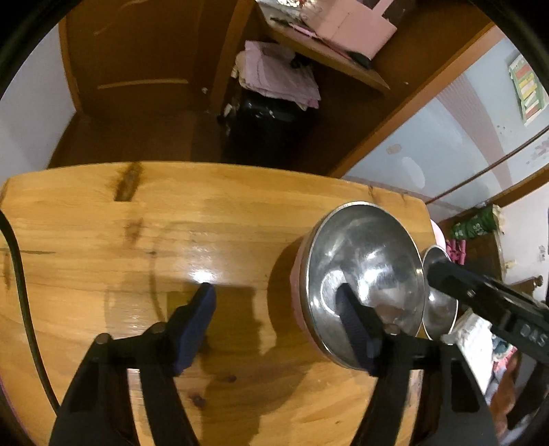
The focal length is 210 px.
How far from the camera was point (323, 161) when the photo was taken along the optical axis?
2.074ft

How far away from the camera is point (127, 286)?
0.125 meters

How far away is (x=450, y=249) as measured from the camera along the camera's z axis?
1.415 meters

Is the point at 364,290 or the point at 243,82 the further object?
the point at 243,82

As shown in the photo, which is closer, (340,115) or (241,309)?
(241,309)

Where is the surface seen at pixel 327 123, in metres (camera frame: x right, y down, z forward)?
(0.174, -0.348, 0.594)

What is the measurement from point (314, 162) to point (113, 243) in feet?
2.146

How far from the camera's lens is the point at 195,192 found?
16.7 cm

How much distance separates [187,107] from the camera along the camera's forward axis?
0.946m

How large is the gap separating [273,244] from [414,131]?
536 millimetres

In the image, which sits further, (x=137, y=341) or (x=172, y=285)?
(x=172, y=285)

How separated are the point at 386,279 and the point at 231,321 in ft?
0.413

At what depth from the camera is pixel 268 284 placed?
16.5cm

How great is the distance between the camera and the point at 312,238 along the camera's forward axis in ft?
0.388

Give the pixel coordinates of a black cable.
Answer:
[20, 274]

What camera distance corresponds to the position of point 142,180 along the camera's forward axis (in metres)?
0.153

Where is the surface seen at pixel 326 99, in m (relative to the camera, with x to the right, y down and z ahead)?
(0.178, -0.441, 0.581)

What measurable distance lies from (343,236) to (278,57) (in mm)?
777
